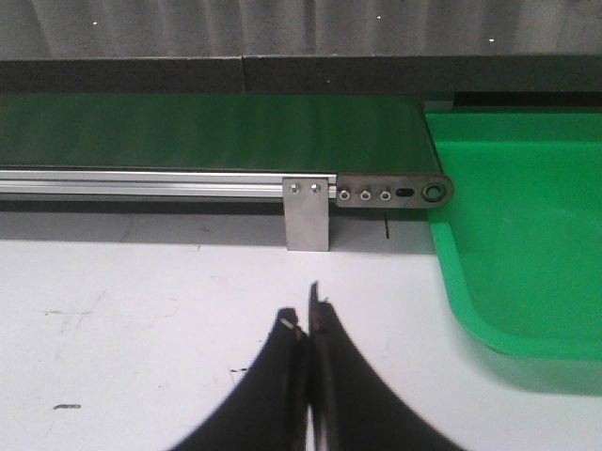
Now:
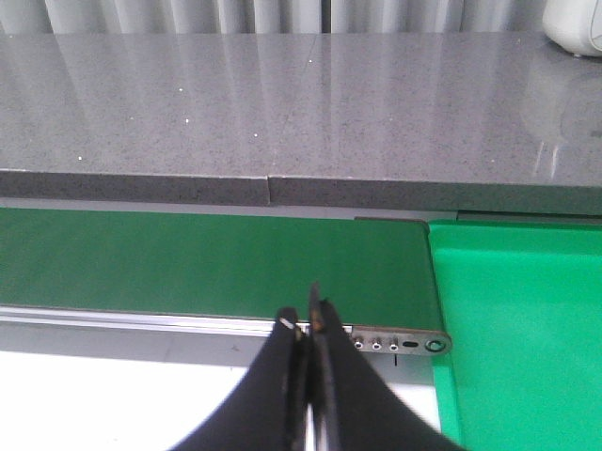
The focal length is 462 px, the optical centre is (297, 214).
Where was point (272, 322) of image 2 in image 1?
[243, 174]
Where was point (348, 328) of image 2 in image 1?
[333, 179]
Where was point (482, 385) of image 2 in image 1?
[487, 251]
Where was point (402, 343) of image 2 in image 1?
[395, 191]
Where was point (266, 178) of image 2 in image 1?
[240, 59]
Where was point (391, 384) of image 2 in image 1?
[383, 254]
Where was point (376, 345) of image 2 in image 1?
[365, 194]
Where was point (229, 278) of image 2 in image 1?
[195, 141]
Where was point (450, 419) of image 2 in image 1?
[452, 268]
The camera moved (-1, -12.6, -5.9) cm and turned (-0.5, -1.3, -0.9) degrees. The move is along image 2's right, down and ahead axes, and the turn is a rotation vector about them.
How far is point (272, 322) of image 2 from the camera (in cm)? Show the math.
Same point in image 1: (243, 174)
Lens distortion: small
Corrected for the turn = (243, 174) rotated by (0.5, 1.3, 0.9) degrees = (254, 169)
Shift in y = 169 - 322 = -153 px
Pixels from centre = 169 - 214 = -45 px
Depth = (focal length * move down - pixels from centre * move ahead) / shift = (462 * (-12.6) - (-45) * (-5.9)) / (-153) = (-5821.2 - 265.5) / (-153) = -6086.7 / (-153) = 39.8 cm
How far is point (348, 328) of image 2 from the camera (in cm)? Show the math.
Same point in image 1: (333, 179)
Lens distortion: small
Corrected for the turn = (333, 179) rotated by (0.5, 1.3, 0.9) degrees = (344, 176)
Shift in y = 176 - 328 = -152 px
Pixels from centre = 176 - 214 = -38 px
Depth = (focal length * move down - pixels from centre * move ahead) / shift = (462 * (-12.6) - (-38) * (-5.9)) / (-152) = (-5821.2 - 224.2) / (-152) = -6045.4 / (-152) = 39.8 cm
